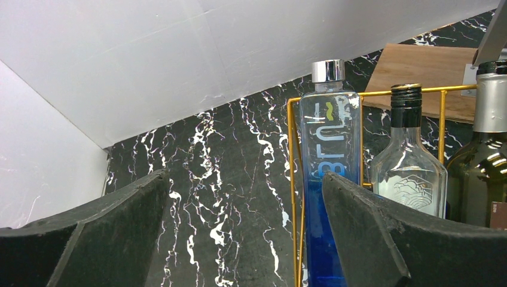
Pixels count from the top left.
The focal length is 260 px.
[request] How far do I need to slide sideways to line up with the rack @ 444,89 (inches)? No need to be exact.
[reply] It comes to 9 in right.
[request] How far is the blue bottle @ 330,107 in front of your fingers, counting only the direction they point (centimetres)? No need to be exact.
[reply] About 12 cm.
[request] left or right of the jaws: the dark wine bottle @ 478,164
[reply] That's right.
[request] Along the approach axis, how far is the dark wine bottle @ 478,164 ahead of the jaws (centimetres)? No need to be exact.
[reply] Roughly 7 cm ahead of the tips.
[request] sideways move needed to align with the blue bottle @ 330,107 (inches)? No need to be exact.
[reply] Around 3 in right.
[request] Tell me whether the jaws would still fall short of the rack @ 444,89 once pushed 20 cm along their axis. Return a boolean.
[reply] false
